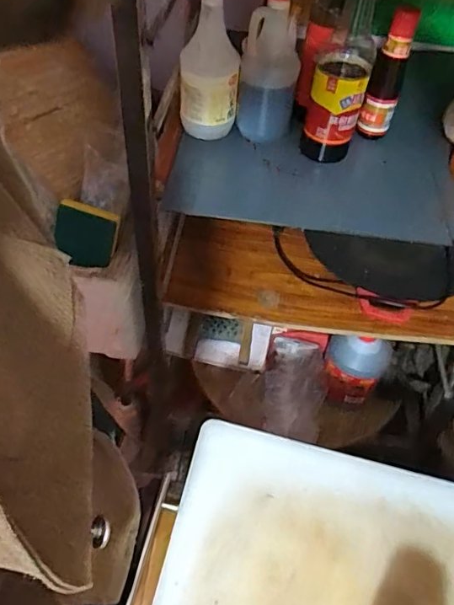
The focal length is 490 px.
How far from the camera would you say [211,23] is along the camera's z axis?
2.020ft

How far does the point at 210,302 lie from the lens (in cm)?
95.3

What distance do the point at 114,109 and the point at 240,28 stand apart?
1.001 ft

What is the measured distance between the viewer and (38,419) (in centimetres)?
25.6

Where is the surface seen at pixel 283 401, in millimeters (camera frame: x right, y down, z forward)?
(130, 223, 1138)

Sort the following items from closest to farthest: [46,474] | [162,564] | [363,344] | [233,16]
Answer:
[46,474] < [162,564] < [233,16] < [363,344]

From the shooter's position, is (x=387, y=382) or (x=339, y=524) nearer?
(x=339, y=524)

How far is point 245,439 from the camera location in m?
0.669

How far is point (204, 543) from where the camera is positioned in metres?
0.598

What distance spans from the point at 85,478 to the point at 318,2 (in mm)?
660

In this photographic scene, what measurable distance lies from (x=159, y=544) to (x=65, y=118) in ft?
2.456

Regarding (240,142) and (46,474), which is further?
(240,142)

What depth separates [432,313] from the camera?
97.5 cm

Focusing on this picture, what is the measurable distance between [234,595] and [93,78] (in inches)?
36.76

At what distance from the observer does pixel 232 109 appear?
71.3 centimetres

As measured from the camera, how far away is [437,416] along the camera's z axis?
111.6 centimetres

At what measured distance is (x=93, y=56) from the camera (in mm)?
976

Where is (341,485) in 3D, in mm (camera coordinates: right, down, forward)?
(147, 232, 644)

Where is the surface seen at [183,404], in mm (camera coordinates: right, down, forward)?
(-104, 241, 1193)

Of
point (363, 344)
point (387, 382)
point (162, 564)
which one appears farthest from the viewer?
point (387, 382)

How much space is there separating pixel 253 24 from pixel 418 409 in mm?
902

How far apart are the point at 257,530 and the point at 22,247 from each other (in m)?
0.500

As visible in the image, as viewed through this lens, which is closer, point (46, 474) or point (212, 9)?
point (46, 474)
